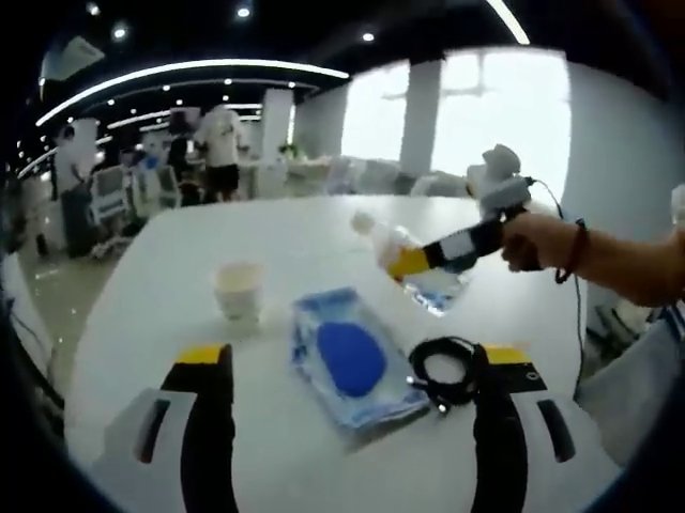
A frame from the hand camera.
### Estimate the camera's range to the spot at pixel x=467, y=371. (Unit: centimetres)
Roughly 24.4 centimetres

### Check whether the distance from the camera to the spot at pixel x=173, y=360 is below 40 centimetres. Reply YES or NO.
YES

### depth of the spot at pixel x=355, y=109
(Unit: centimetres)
Roughly 379.3 centimetres

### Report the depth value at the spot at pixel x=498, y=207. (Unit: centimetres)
Roughly 19.8 centimetres

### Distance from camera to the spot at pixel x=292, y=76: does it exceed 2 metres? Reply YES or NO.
YES

